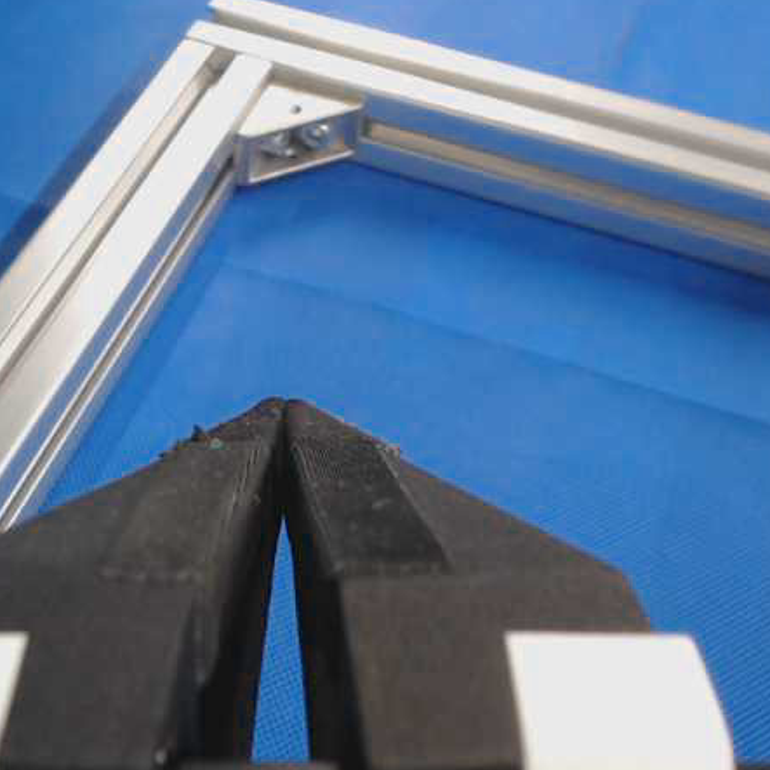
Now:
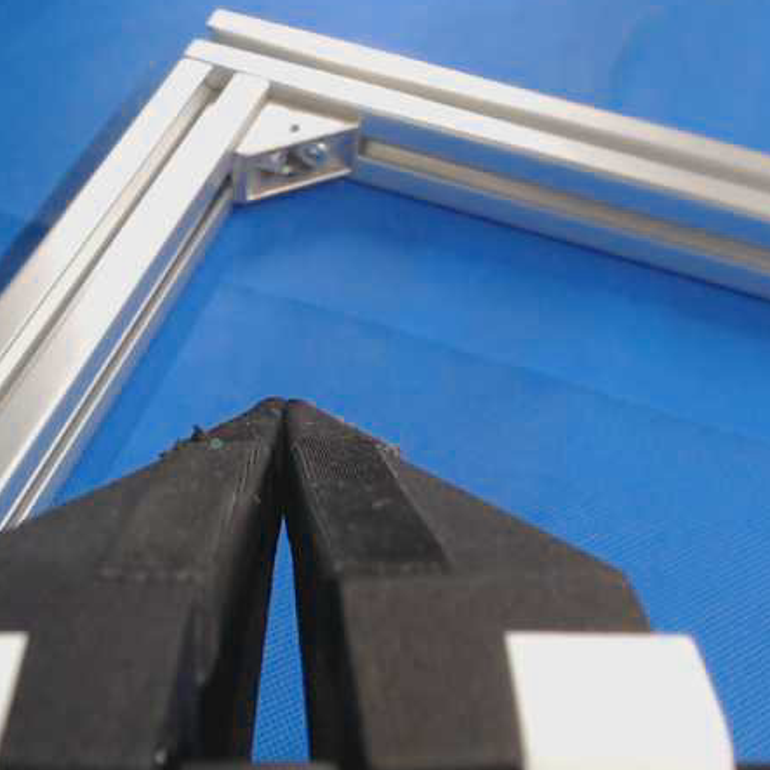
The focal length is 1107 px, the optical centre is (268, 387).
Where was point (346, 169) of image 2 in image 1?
[349, 151]
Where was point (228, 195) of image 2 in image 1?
[230, 177]
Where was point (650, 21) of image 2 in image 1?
[654, 0]
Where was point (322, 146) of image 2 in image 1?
[324, 128]
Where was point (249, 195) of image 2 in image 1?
[251, 177]
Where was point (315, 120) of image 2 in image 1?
[317, 102]
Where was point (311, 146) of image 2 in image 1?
[314, 128]
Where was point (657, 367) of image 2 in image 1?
[660, 349]
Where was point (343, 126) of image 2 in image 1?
[346, 107]
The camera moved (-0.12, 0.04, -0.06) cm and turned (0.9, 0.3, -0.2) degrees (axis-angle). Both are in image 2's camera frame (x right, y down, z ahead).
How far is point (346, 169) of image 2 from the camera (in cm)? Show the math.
In image 1: (349, 151)
Lens distortion: small
Corrected for the turn = (349, 151) rotated by (-0.9, -0.3, 0.2) degrees = (344, 169)
Shift in x = 344 - 346 = -2 px, too small to triangulate
Depth: about 35.0 cm
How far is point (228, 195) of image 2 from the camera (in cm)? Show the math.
In image 1: (230, 177)
Lens distortion: small
Corrected for the turn = (230, 177) rotated by (-0.9, -0.3, 0.2) degrees = (225, 195)
Shift in x = 225 - 228 = -3 px, too small to triangulate
Depth: about 33.8 cm
